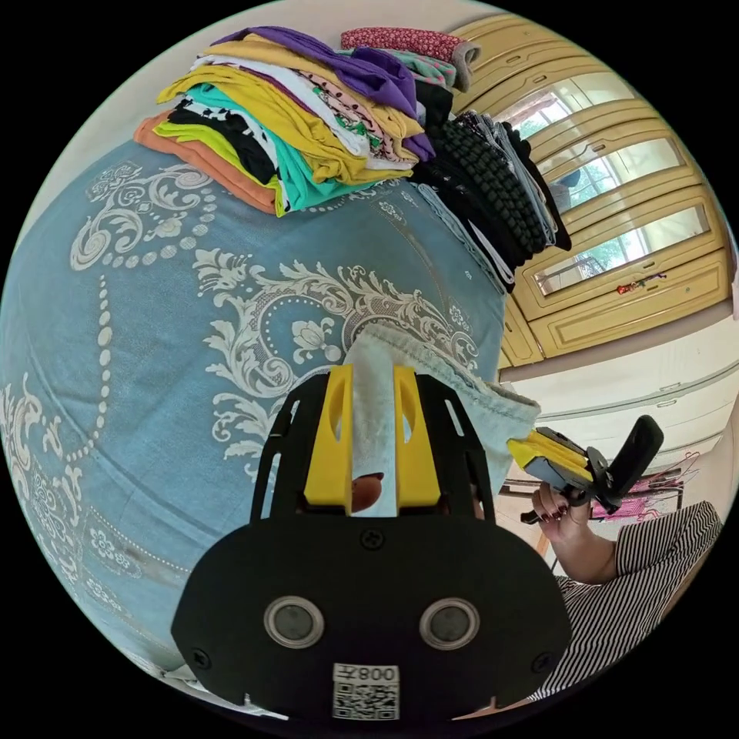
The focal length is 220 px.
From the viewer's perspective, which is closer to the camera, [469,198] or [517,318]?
[469,198]

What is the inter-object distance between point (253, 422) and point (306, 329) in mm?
134

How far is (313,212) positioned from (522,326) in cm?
169.1

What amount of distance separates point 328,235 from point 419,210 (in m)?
0.36

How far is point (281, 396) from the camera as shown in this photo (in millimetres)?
239

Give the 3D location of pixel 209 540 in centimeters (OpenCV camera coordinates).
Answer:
(-18.3, 18.2, 15.6)

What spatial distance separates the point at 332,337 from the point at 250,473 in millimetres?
199

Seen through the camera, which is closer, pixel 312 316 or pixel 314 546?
pixel 314 546

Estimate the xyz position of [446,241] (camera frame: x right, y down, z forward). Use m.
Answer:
(0.215, -0.398, 0.537)

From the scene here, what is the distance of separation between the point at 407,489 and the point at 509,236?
74.9cm

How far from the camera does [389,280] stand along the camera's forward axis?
1.215 ft

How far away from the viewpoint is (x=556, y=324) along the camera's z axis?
1.24 m

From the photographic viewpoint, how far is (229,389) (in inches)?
8.23

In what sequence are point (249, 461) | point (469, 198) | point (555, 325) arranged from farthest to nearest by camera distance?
point (555, 325), point (469, 198), point (249, 461)

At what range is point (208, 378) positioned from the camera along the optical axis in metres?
0.20

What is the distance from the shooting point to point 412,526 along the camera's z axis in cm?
5.0

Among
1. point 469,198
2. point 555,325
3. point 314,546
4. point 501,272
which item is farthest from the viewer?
point 555,325

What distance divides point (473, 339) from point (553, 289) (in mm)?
1261

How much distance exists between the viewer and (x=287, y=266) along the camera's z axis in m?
0.27

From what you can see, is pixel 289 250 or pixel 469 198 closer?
pixel 289 250

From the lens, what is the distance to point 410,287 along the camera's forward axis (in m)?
0.40

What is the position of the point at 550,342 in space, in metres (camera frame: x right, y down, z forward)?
(1.426, -0.288, 1.384)

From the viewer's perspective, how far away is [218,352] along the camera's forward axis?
20.7 cm
